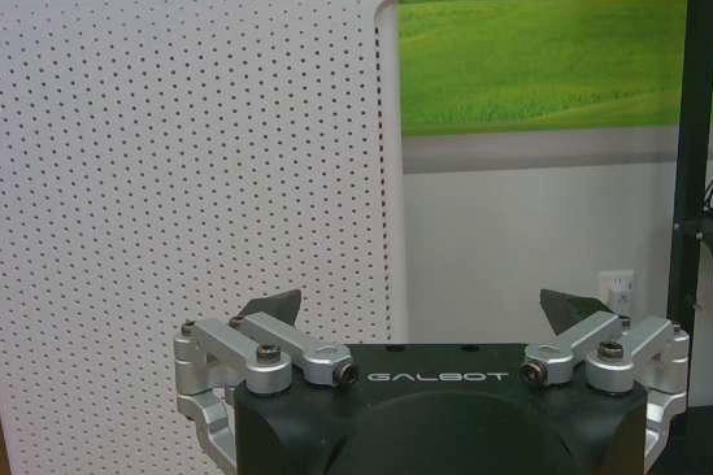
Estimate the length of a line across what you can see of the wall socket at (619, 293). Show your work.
Physical size ≈ 7.7 cm
Opposite edges: (599, 293), (633, 293)
Size in pixels = 633 - 599 = 34 px
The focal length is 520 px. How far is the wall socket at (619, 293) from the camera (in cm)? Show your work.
Depth = focal length * physical size / size in pixels = 520 * 7.7 / 34 = 117.8 cm
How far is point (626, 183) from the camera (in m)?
1.18
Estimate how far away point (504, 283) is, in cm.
122.1
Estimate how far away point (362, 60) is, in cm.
60.4
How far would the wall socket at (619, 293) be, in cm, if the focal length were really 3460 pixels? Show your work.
Depth = focal length * physical size / size in pixels = 3460 * 7.7 / 34 = 783.6 cm
